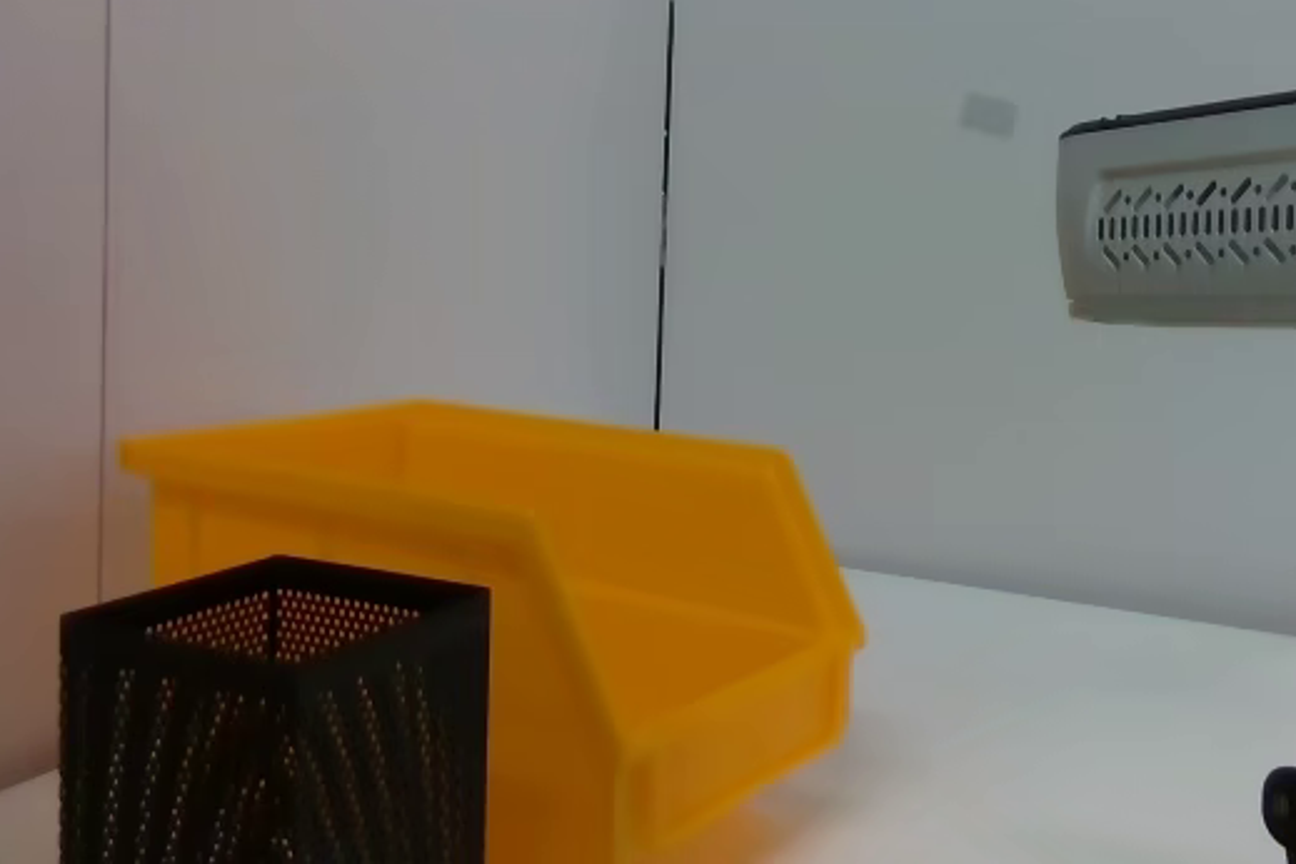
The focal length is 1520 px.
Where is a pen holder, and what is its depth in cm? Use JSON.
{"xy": [275, 712], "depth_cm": 32.2}
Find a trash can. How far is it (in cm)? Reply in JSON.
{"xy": [648, 590], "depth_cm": 55.6}
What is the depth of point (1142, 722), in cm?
62.2
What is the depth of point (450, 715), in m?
0.366
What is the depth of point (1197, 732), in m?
0.614
